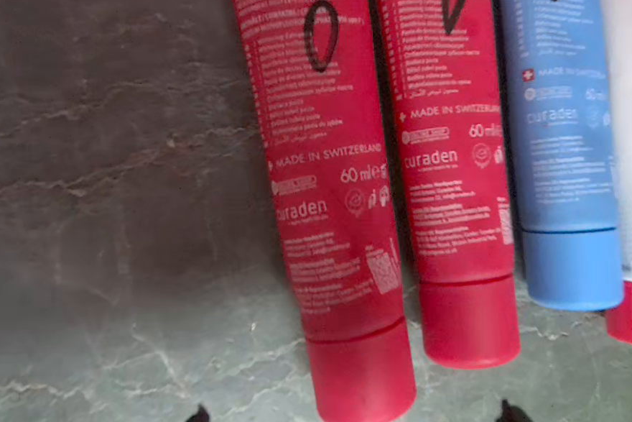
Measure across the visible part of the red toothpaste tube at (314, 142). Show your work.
Real span ≈ 3.4 cm
Opposite edges: (266, 153), (383, 128)
Apparent span = sqrt((383 - 266)^2 + (153 - 128)^2) = 120 px
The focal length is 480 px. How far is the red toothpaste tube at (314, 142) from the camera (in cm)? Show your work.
Depth = focal length * real span / apparent span = 480 * 3.4 / 120 = 13.6 cm
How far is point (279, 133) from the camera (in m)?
0.132
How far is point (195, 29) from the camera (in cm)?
14.2
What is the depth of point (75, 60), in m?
0.132
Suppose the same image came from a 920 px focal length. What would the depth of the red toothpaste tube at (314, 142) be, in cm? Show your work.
Depth = focal length * real span / apparent span = 920 * 3.4 / 120 = 26.1 cm
